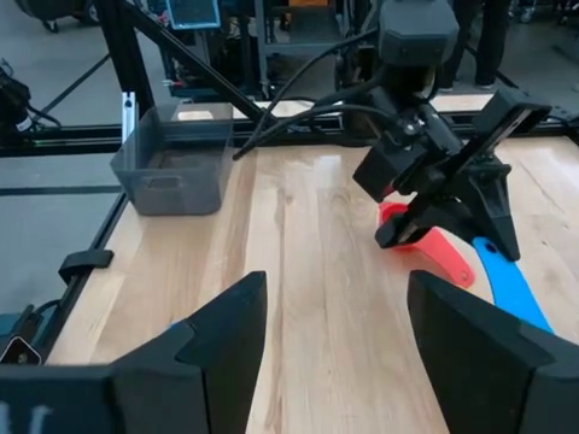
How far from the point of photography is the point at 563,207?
50.8cm

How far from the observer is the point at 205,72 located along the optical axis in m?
0.595

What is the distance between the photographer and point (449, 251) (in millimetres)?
432

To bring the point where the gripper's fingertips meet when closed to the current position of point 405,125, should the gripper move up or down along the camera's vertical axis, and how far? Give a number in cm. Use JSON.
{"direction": "up", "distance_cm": 9.1}

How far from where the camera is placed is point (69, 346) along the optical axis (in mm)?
390

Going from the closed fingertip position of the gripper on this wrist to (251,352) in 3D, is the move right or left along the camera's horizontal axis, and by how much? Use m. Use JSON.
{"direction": "left", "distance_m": 0.021}

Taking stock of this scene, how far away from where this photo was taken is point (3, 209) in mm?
2060

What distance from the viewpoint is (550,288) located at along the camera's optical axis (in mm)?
410

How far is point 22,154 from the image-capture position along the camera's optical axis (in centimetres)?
69.4

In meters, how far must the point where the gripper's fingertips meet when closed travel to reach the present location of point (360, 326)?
0.300

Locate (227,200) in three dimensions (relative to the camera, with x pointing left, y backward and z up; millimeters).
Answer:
(89, -562, 23)

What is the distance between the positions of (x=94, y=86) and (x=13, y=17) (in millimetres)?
1822

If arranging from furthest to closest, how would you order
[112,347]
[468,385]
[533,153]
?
[533,153], [112,347], [468,385]

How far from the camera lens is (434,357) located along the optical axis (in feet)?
0.288

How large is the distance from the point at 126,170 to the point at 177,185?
2.58 inches

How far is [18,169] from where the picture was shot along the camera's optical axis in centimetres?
236.6

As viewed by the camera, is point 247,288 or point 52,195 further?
point 52,195

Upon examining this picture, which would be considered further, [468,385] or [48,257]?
[48,257]

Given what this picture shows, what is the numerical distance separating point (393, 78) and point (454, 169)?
0.092 m

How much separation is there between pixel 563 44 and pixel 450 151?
4.189 metres

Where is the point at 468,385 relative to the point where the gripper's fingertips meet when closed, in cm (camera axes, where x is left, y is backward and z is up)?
(-2.1, 3.5, -1.3)

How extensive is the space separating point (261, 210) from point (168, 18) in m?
2.287

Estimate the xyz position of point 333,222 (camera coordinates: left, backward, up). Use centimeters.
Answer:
(-5.8, -51.2, -0.7)

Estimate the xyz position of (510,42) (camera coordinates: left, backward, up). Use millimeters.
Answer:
(-2061, -3552, 1622)

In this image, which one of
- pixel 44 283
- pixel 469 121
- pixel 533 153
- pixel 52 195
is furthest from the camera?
pixel 52 195

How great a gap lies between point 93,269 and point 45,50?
4.636 meters
